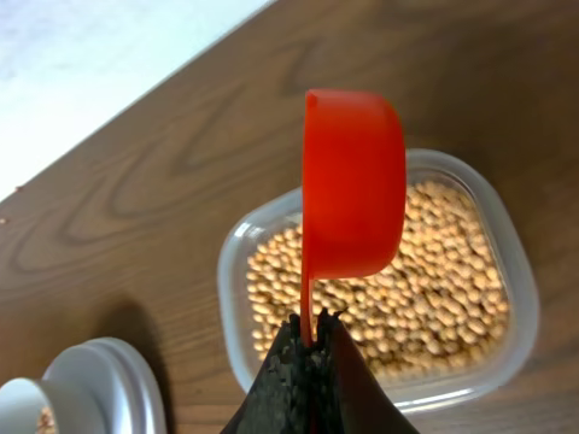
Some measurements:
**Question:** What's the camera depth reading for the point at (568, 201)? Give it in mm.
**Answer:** 212 mm.

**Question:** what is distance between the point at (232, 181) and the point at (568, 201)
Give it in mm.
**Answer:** 246 mm.

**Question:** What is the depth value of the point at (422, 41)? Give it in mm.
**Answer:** 273 mm.

